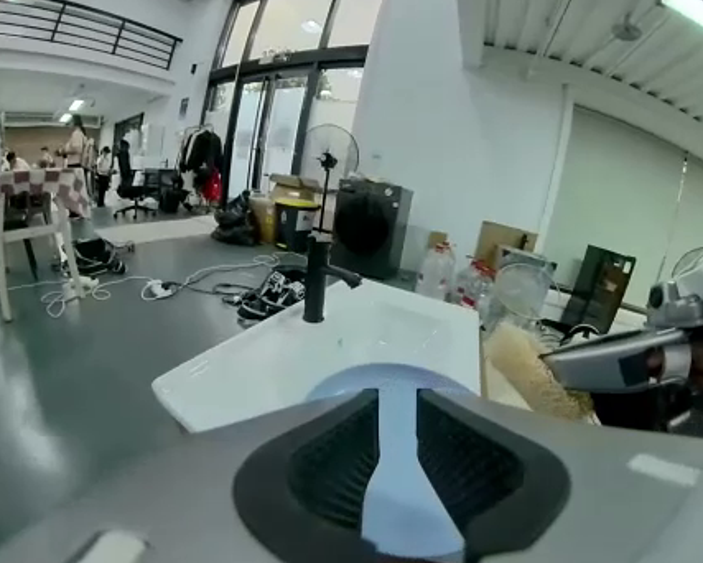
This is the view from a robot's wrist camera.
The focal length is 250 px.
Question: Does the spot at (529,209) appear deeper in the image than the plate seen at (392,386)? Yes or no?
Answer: yes

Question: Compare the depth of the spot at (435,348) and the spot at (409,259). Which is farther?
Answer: the spot at (409,259)

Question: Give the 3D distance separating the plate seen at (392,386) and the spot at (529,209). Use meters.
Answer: 2.67 m

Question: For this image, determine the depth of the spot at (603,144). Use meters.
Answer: 1.63 m

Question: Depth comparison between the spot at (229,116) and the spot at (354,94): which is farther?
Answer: the spot at (229,116)

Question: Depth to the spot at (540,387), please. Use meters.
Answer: 0.14 m

